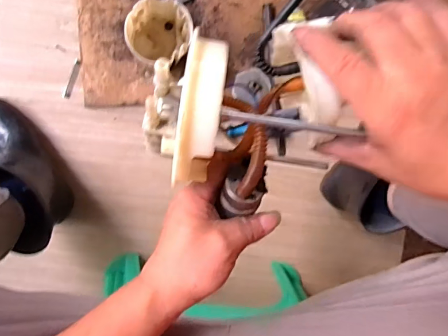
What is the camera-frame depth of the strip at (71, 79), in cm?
69.4
